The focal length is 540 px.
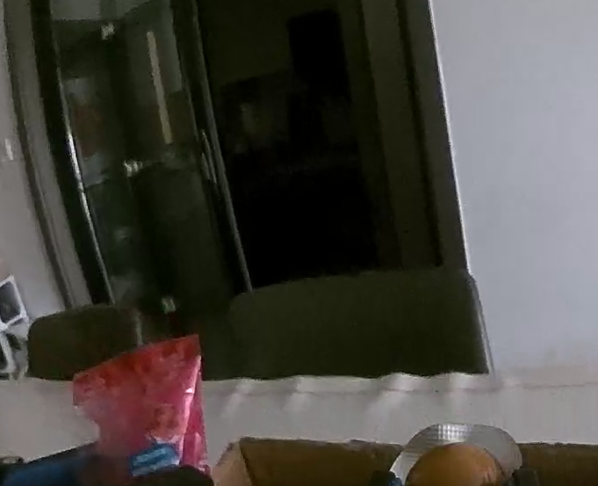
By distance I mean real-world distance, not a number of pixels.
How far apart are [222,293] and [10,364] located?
1.012m

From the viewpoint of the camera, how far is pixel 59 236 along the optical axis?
1.981 meters

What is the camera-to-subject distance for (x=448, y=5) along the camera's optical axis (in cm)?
117.6

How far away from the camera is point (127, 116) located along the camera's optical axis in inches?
70.90

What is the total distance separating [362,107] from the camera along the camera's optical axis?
4.996 ft

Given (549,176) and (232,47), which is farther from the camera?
(232,47)

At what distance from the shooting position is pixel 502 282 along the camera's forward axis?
1.305 m

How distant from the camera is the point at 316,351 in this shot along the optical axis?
71.5 cm

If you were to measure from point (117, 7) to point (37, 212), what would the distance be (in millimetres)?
800

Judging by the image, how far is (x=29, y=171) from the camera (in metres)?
1.926

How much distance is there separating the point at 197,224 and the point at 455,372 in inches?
51.25

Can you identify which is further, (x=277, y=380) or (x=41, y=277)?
(x=41, y=277)

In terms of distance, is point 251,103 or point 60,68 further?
point 60,68

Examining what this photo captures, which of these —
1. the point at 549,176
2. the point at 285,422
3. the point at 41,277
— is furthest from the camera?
the point at 41,277

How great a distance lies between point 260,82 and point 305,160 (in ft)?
0.926

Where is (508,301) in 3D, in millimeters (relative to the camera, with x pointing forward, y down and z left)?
(1314, 146, -537)

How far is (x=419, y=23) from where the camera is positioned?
121.5 cm

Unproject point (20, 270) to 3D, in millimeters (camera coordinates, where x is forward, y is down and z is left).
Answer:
(2073, 57, 1188)

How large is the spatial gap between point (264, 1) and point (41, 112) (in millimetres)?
984

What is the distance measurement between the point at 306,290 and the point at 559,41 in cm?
85.8

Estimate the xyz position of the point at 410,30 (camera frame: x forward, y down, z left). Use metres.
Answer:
(1.230, -0.522, -0.238)

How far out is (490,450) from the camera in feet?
0.395

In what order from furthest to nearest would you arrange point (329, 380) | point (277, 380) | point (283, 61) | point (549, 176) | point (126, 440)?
1. point (283, 61)
2. point (549, 176)
3. point (277, 380)
4. point (329, 380)
5. point (126, 440)
